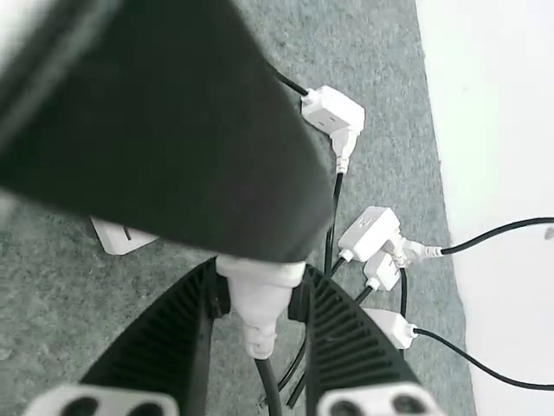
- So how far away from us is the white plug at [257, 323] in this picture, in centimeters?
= 12.5
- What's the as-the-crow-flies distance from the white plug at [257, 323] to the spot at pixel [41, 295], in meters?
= 0.132
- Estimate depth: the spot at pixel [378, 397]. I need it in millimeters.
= 76
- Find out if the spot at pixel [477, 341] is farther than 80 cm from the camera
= No.
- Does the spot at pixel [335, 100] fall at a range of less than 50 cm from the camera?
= Yes.
